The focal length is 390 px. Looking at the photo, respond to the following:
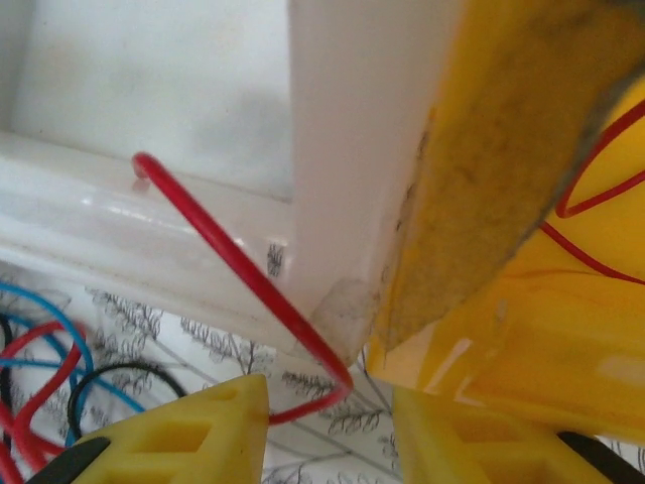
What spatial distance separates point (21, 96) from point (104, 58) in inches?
1.07

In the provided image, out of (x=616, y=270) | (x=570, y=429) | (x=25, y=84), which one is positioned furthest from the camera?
(x=25, y=84)

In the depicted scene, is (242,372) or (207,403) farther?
(242,372)

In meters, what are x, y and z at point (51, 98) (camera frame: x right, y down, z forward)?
(-0.076, -0.040, 0.108)

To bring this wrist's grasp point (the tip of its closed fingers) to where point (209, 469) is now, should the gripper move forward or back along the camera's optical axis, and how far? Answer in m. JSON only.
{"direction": "back", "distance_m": 0.038}

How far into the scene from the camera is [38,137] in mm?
109

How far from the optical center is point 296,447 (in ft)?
0.333

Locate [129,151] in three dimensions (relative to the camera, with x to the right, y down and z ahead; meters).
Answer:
(-0.053, -0.024, 0.105)

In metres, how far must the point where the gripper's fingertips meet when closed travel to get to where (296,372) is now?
0.012

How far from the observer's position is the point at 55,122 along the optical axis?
0.108 metres

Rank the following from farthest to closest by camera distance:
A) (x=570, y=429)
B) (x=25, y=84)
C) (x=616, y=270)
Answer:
(x=25, y=84)
(x=616, y=270)
(x=570, y=429)

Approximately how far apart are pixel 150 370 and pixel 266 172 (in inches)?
2.46

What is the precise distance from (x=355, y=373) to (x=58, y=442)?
9.0 centimetres

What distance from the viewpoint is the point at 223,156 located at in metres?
0.101

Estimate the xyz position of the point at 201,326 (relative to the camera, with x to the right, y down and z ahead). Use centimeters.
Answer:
(-3.3, 2.3, 10.5)

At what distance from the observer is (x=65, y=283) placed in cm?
11.1

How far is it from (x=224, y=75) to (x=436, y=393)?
0.292ft

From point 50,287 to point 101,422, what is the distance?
0.041 meters

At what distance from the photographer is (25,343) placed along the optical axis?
0.372 ft

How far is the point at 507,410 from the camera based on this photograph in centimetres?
6.9

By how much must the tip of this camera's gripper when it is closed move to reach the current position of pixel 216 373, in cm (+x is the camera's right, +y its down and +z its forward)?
(-3.0, 0.0, 1.1)

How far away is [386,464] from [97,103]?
0.399 feet

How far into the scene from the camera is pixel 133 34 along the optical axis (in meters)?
0.104

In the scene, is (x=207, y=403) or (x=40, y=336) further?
(x=40, y=336)

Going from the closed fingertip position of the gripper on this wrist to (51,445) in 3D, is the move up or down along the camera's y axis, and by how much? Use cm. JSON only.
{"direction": "down", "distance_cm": 2.3}

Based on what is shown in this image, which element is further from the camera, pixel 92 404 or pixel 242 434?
pixel 92 404

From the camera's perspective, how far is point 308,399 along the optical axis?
0.330ft
